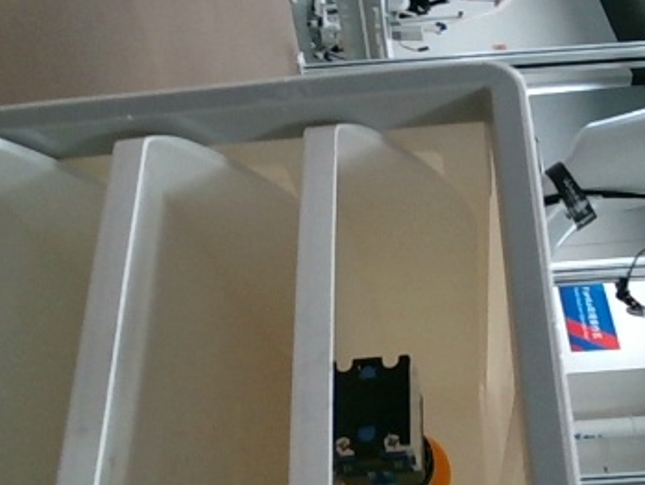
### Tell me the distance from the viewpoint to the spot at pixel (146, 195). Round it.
Roughly 0.25m.

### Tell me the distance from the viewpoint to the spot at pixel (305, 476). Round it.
Roughly 0.19m.

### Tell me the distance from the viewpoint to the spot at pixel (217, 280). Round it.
Roughly 0.29m.

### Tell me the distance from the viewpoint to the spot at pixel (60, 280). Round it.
Roughly 0.31m.

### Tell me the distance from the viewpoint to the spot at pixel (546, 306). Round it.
Roughly 0.20m.

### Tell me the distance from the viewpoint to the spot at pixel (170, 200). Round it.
Roughly 0.27m.

